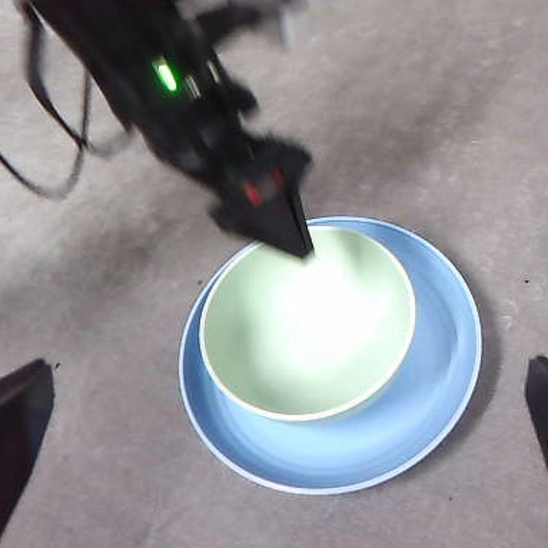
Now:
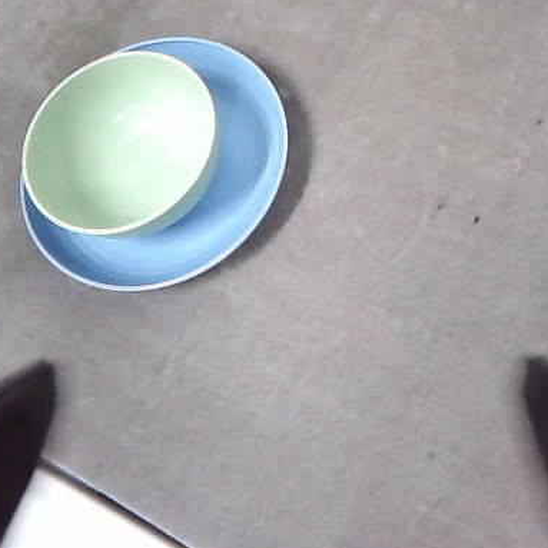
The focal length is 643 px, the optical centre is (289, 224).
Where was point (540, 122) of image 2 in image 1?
[527, 281]
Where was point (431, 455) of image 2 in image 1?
out of view
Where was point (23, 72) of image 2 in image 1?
[39, 239]
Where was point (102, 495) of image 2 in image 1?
out of view
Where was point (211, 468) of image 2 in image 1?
out of view
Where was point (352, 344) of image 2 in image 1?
[346, 510]
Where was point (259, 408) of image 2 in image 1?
out of view
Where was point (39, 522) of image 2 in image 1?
out of view
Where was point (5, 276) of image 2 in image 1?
out of view
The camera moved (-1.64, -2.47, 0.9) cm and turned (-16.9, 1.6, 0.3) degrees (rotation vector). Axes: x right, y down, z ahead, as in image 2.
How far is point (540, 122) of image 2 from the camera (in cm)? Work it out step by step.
In image 1: (527, 281)
Lens distortion: small
Without the rotation = (527, 281) rotated by (16.9, -1.6, -0.3) degrees = (511, 88)
Parallax in y = 88 - 122 = -34 px
Pixels from centre = 88 - 224 = -136 px
Depth = (focal length * move down - pixels from centre * move ahead) / parallax = (643 * (-2.47) - (-136) * 0.9) / (-34) = (-1588.21 - (-122.4)) / (-34) = -1465.81 / (-34) = 43.1 cm
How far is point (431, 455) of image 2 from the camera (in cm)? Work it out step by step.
In image 1: out of view, so can't triangulate
Depth by eye ~ 37.2 cm
